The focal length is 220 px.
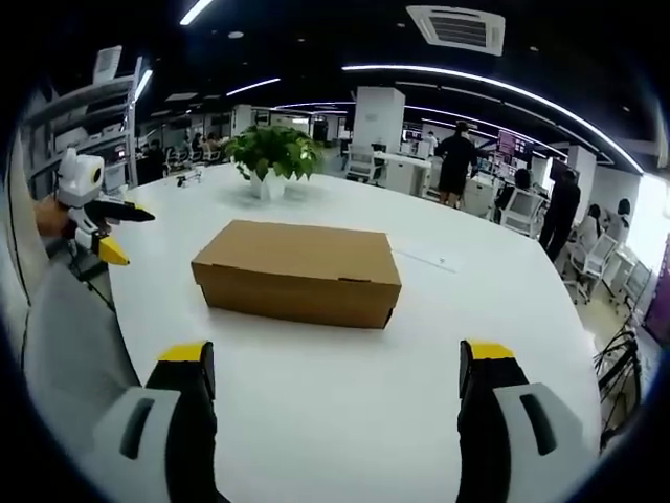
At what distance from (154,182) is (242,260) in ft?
5.265

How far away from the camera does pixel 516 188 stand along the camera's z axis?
1.698m

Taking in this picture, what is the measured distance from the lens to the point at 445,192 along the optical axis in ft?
8.389

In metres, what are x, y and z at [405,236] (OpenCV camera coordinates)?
(0.202, -0.033, 0.616)

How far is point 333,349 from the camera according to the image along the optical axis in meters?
0.278

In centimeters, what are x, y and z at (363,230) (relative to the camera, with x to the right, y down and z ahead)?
(8.1, -5.1, 63.1)

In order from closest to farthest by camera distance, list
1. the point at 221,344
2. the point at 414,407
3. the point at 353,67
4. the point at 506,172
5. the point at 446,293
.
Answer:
the point at 414,407
the point at 221,344
the point at 446,293
the point at 506,172
the point at 353,67

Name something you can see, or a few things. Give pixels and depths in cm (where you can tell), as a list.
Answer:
- round white table (344,388): 22.6 cm
- potted green plant (274,157): 71.2 cm
- grey sleeve (63,336)
- brown cardboard shoe box (296,271): 27.7 cm

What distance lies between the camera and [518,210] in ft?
5.973

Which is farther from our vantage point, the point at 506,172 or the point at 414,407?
the point at 506,172

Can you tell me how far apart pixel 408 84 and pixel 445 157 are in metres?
3.398

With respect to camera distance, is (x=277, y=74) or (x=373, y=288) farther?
(x=277, y=74)

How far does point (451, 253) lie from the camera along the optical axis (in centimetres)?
54.8

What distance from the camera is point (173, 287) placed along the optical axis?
338 millimetres

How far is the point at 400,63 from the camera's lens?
2.888 m

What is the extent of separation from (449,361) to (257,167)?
72.3 cm

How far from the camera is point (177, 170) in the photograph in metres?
4.386

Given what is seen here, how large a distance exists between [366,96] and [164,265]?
6.036m
